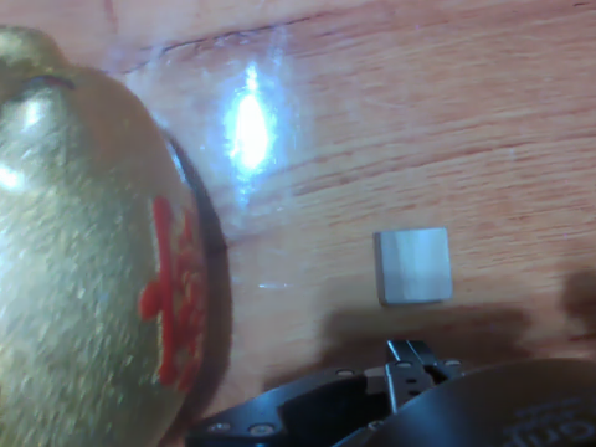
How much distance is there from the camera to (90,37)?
25.9 cm

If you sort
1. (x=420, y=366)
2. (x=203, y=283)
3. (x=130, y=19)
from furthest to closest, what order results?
(x=130, y=19), (x=203, y=283), (x=420, y=366)

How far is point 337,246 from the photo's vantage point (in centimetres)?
26.0

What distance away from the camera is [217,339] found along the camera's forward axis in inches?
10.20

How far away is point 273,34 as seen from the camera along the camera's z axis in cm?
26.0

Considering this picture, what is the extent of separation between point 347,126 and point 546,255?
0.111 meters

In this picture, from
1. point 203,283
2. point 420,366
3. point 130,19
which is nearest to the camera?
point 420,366

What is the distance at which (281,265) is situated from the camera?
0.851ft

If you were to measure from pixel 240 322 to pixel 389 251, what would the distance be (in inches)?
3.09

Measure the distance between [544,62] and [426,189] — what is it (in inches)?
3.19

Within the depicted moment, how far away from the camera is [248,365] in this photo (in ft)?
0.850

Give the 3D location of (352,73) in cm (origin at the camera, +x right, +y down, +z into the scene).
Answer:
(2.5, -6.9, 26.0)

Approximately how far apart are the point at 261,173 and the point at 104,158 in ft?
0.344

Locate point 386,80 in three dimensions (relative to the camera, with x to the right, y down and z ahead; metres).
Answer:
(0.041, -0.067, 0.260)

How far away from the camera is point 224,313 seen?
10.20 inches

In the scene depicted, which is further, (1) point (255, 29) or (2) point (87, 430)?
(1) point (255, 29)

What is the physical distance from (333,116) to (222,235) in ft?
0.247

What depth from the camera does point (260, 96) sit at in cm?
26.0

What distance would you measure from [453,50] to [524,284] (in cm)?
11.4

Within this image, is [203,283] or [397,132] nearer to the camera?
[203,283]

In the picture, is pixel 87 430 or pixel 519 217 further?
pixel 519 217

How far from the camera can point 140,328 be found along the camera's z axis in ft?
0.531

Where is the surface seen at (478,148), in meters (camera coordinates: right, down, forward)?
(0.084, -0.035, 0.261)
